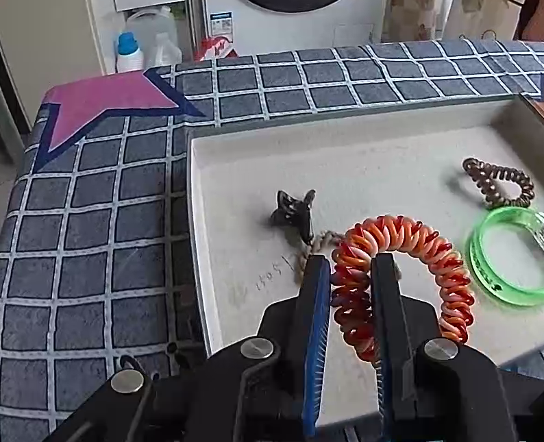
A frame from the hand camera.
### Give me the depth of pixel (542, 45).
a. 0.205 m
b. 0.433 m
b. 0.433 m

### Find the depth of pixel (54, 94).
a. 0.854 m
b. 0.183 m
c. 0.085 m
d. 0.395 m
d. 0.395 m

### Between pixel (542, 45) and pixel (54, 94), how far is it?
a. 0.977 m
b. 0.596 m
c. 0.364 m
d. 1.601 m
b. 0.596 m

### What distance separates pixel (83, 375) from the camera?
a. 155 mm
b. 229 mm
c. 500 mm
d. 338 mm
b. 229 mm

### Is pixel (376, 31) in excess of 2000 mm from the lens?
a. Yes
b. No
b. No

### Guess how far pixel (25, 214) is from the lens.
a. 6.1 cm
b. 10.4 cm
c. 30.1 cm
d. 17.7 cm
c. 30.1 cm

